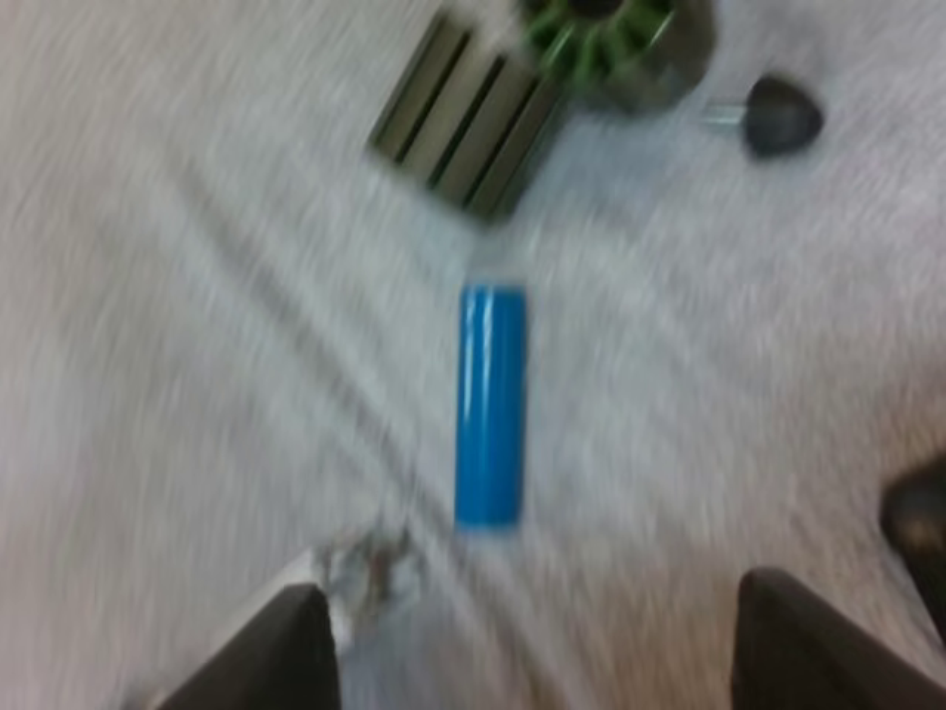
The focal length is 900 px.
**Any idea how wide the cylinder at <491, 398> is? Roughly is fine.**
0.02 meters

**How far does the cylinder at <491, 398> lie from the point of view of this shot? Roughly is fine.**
0.24 meters

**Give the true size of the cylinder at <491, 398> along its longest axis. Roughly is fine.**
0.07 meters

